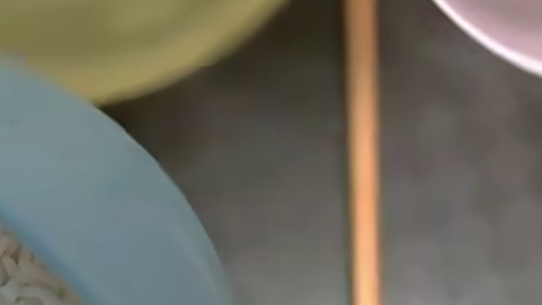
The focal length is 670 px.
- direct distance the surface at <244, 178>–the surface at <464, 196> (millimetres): 66
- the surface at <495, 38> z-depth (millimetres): 163
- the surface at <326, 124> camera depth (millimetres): 202
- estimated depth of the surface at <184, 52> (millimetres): 190
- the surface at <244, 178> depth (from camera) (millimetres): 204
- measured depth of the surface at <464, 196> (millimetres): 203
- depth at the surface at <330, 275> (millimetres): 206
